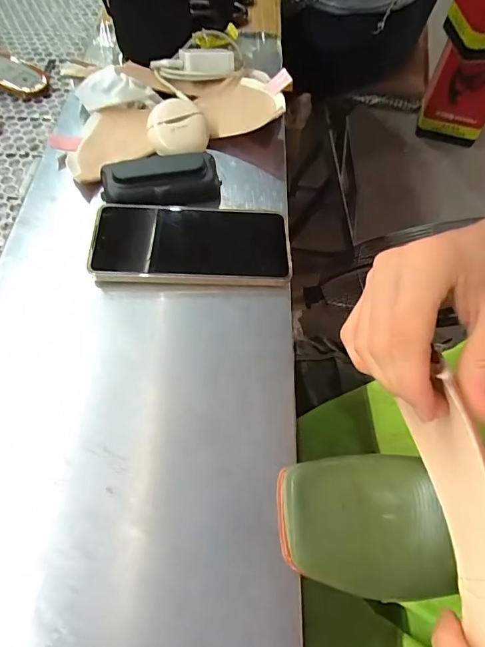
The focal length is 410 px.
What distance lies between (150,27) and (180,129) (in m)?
0.25

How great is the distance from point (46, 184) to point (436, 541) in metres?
0.42

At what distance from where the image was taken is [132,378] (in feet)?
0.95

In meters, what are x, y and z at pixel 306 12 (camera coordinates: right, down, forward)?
(0.107, -0.516, 0.674)

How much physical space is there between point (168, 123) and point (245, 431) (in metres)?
0.29

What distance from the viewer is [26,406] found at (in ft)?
0.92

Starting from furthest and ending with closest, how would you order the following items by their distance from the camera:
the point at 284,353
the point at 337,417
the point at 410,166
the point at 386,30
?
the point at 410,166 → the point at 386,30 → the point at 337,417 → the point at 284,353

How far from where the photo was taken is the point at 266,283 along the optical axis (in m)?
0.34

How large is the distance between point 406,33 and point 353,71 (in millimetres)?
131

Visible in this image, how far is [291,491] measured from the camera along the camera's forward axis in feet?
0.80

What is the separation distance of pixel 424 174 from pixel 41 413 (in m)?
1.89

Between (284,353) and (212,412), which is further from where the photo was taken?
(284,353)

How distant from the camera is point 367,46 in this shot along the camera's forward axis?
73.4cm

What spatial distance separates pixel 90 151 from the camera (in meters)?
0.39

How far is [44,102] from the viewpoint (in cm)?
47.9

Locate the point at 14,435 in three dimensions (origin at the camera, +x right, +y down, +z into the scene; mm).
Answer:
(-152, 75, 272)

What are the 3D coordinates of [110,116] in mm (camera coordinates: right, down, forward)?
(-133, -208, 408)

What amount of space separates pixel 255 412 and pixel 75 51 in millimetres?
530

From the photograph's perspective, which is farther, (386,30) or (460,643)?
(386,30)

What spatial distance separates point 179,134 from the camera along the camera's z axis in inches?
15.05

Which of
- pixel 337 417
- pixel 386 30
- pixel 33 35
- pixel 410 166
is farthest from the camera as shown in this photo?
pixel 410 166

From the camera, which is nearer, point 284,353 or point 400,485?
point 400,485

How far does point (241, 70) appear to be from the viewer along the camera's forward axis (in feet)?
1.46
